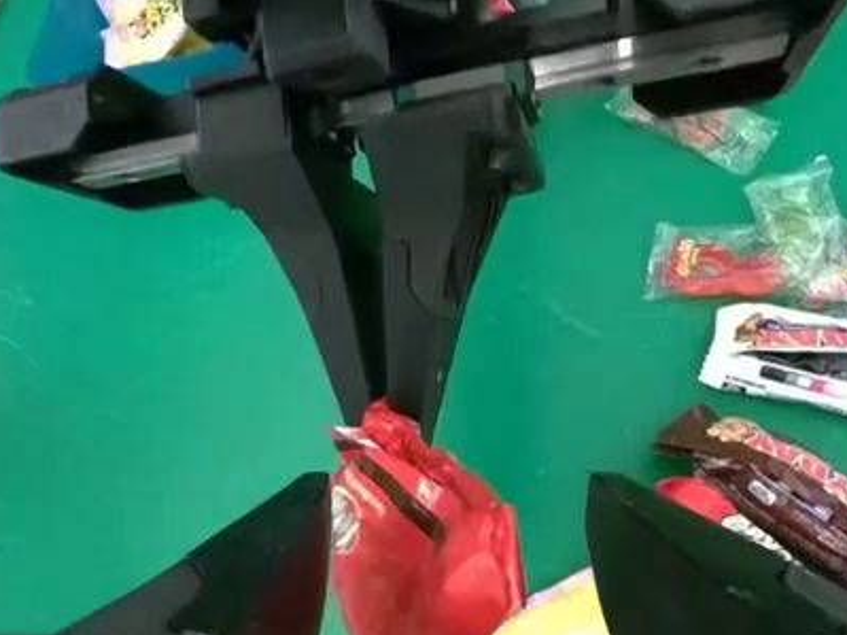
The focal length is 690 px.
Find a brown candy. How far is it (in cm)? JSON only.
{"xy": [801, 500], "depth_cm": 23.5}
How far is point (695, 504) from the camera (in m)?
0.240
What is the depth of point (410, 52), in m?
0.144
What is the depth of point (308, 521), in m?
0.087
